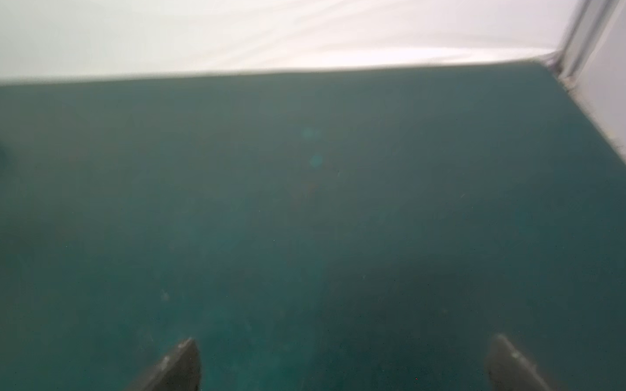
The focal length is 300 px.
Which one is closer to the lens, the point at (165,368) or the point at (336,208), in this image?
the point at (165,368)
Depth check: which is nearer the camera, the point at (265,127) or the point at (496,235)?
the point at (496,235)
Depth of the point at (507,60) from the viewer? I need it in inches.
approx. 15.4 in
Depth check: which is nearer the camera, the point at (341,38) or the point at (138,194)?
the point at (138,194)
